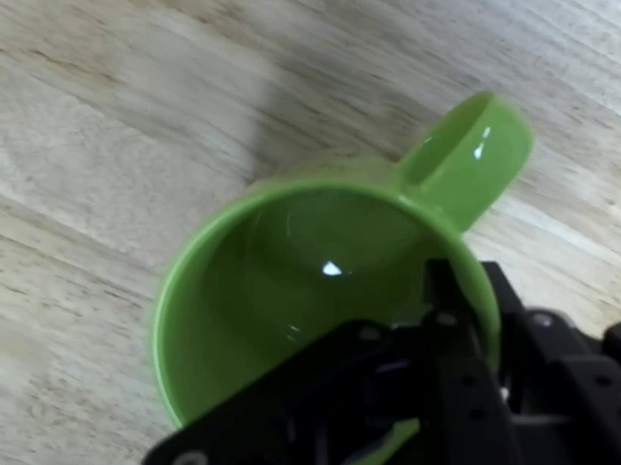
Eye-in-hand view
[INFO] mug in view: YES
